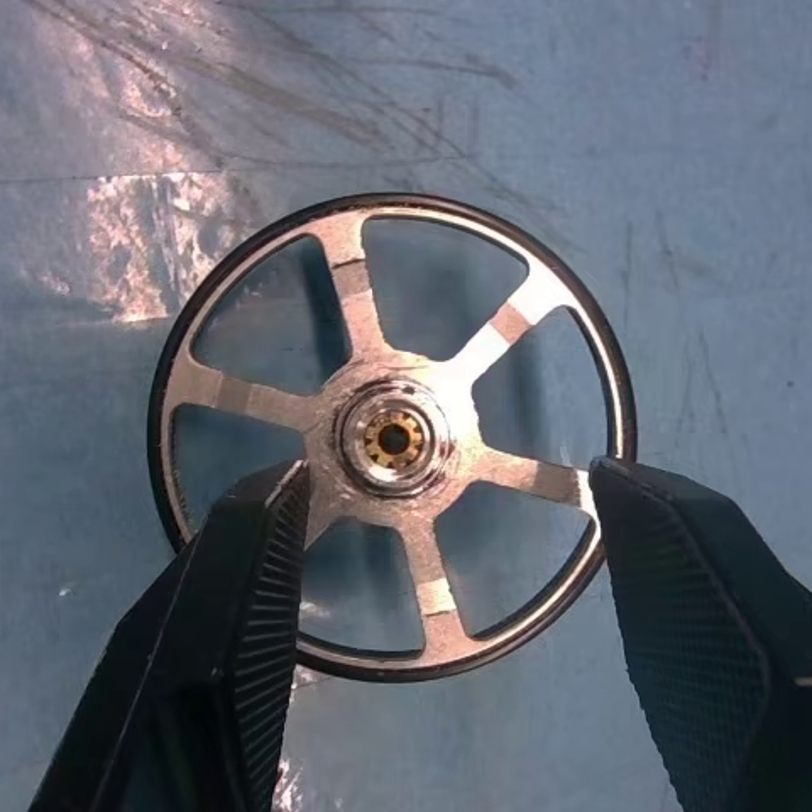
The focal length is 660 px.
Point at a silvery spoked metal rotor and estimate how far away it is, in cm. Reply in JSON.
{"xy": [396, 449], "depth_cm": 11.0}
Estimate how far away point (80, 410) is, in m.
0.122
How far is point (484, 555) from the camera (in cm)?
14.9
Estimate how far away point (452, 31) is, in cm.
14.3
